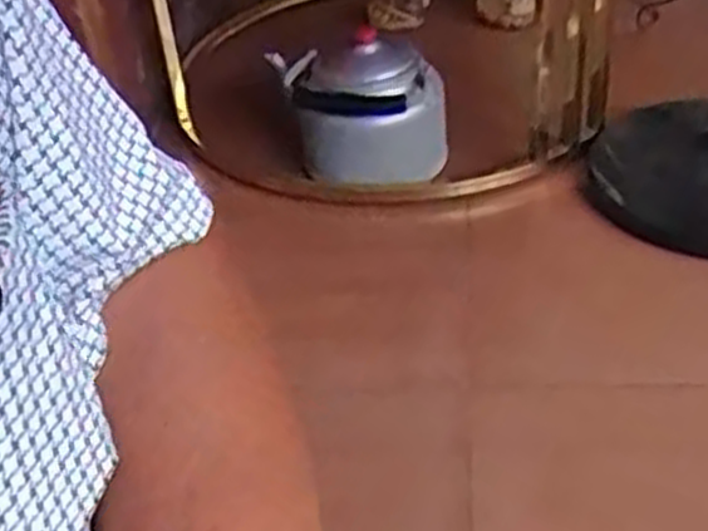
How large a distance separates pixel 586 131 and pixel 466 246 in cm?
27.2

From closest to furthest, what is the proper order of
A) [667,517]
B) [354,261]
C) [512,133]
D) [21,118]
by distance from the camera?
[21,118], [667,517], [354,261], [512,133]

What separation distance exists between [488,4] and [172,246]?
1.47 meters

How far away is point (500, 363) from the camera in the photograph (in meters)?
1.11

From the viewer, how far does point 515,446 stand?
1.05 m

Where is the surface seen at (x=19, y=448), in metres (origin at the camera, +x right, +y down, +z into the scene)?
(-0.081, 0.044, 0.239)

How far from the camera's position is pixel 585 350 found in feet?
3.66

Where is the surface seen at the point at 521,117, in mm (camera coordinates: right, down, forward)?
(247, -219, 1446)

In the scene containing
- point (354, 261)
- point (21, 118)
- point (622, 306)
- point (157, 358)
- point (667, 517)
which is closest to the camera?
point (21, 118)

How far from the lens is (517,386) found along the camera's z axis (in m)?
1.09

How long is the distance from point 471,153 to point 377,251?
0.38m

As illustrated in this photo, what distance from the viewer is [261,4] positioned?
5.855ft

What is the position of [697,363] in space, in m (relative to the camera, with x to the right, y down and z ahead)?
(0.381, 0.108, 1.102)

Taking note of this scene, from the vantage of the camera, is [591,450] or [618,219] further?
[618,219]

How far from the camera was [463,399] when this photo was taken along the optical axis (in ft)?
3.54

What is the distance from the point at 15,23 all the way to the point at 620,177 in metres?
1.19

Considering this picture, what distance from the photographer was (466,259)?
1239 mm

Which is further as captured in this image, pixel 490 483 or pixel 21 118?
pixel 490 483

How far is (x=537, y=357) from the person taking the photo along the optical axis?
1113 mm

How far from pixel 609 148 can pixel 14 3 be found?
1.22 metres

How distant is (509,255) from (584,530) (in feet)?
1.22

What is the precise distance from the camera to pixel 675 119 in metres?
1.41

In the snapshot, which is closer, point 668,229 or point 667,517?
point 667,517
